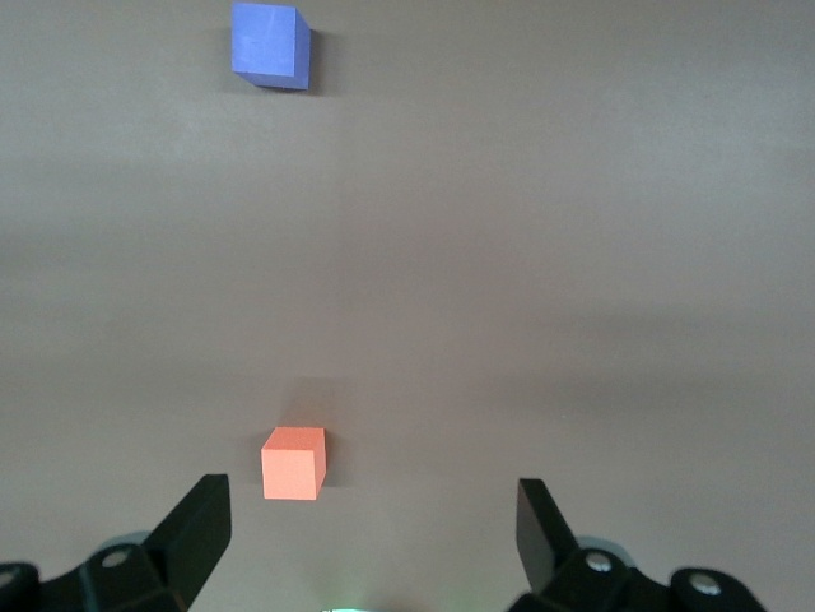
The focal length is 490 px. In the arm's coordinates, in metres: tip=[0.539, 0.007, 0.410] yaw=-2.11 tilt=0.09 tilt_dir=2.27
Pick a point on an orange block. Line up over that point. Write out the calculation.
Orange block: at (293, 453)
Where the gripper would land: (408, 288)
Error right in the image ≈ -0.130 m
Error up in the image ≈ -0.179 m
Image right, in the arm's axes = (cos(yaw), sin(yaw)) = (cos(-2.11), sin(-2.11)) = (-0.513, -0.858)
Image up, in the arm's axes = (-sin(yaw), cos(yaw)) = (0.858, -0.513)
Move = error right · image right + error up · image up = -0.130 · (-0.513, -0.858) + (-0.179) · (0.858, -0.513) = (-0.087, 0.203) m
Target = tip + move = (0.539, 0.007) + (-0.087, 0.203) = (0.452, 0.210) m
Length of the move = √((-0.087)² + 0.203²) = 0.221 m
Lined up to begin with (within 0.02 m)? 0.221 ≥ 0.02, so no
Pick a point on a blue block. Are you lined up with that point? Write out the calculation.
Blue block: at (270, 32)
Where the gripper would land: (408, 288)
Error right in the image ≈ -0.124 m
Error up in the image ≈ 0.252 m
Image right, in the arm's axes = (cos(yaw), sin(yaw)) = (cos(-2.11), sin(-2.11)) = (-0.513, -0.858)
Image up, in the arm's axes = (-sin(yaw), cos(yaw)) = (0.858, -0.513)
Move = error right · image right + error up · image up = -0.124 · (-0.513, -0.858) + 0.252 · (0.858, -0.513) = (0.280, -0.023) m
Target = tip + move = (0.539, 0.007) + (0.280, -0.023) = (0.819, -0.016) m
Length of the move = √(0.280² + (-0.023)²) = 0.281 m
Lined up (within 0.02 m)? 0.281 ≥ 0.02, so no
